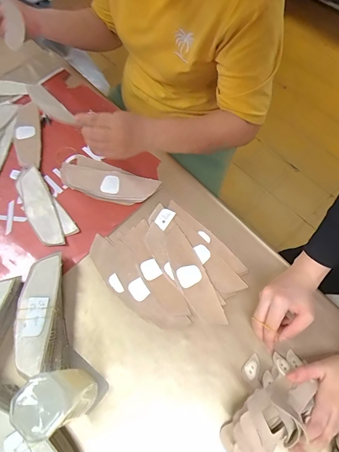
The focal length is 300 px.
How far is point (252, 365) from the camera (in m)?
0.455
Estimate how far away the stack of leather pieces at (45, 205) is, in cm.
57.0
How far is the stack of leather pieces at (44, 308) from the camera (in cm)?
46.4
